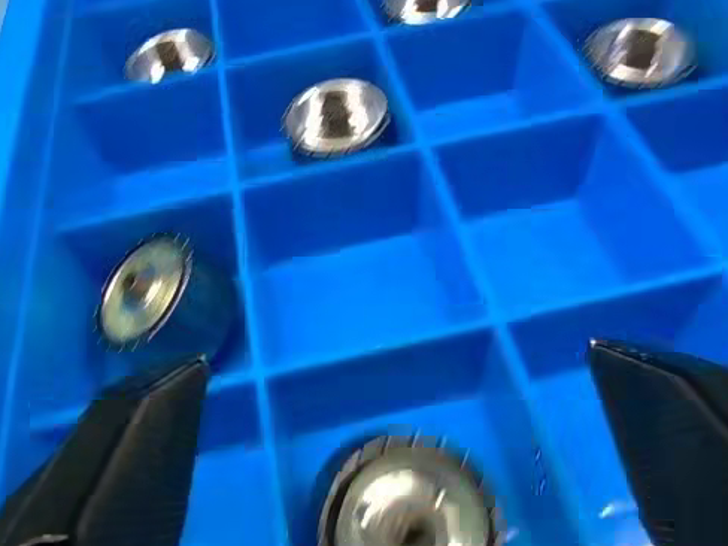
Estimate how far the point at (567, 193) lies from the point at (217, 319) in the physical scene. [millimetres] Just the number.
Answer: 118
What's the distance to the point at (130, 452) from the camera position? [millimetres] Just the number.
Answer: 69
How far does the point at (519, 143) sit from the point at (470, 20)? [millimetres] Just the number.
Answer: 57
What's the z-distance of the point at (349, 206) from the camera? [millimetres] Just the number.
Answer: 179
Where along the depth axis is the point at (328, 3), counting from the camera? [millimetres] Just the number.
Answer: 232
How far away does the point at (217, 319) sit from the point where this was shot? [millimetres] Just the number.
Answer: 157
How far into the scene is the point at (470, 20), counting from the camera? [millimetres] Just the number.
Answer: 204
